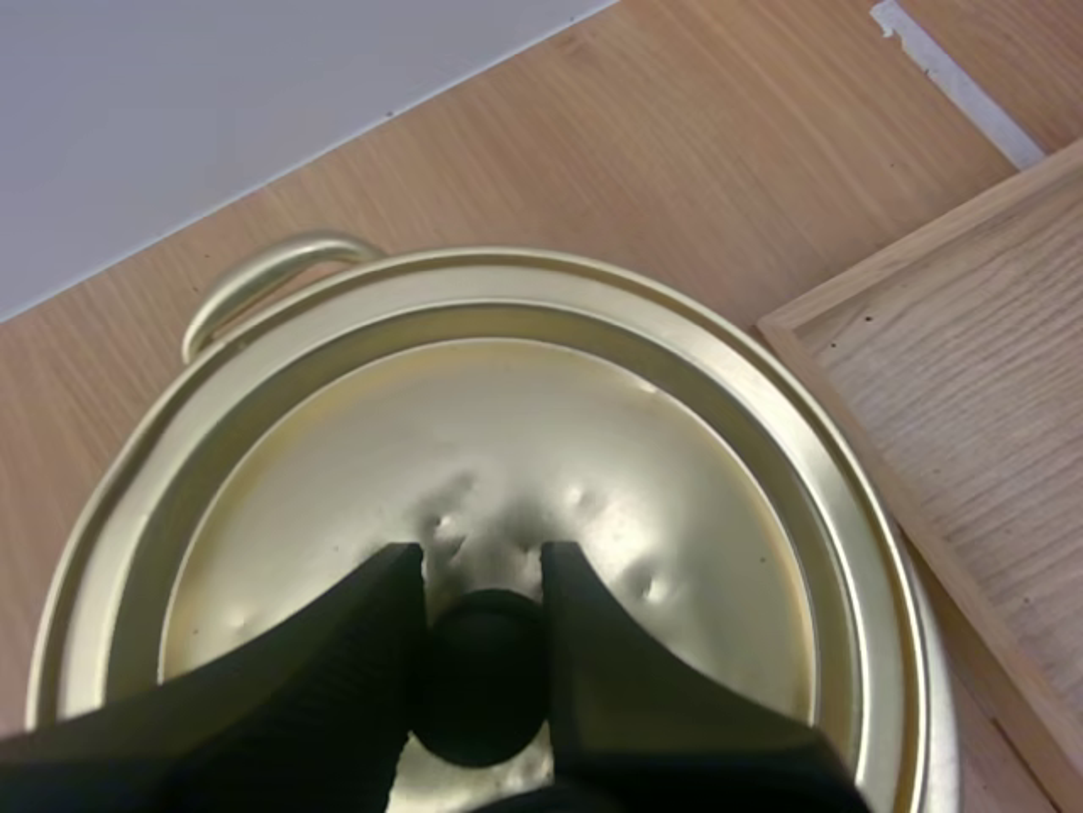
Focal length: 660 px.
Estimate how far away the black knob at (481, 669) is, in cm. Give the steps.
Actual size ~ 2.9 cm
Edges: (481, 590), (481, 768)
Apparent size = 768 - 590 = 178 px
Depth = focal length * actual size / apparent size = 660 * 2.9 / 178 = 10.8 cm
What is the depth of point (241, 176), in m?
0.241
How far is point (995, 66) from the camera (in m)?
0.245
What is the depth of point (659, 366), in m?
0.143
